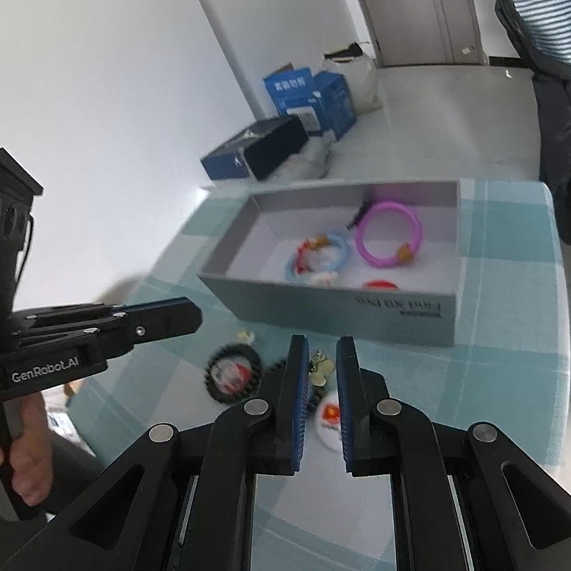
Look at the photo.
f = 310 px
* **the box at column 397, row 320 est. width:** 11.3cm
* **camera-to-box at column 397, row 320 distance:** 17.7cm
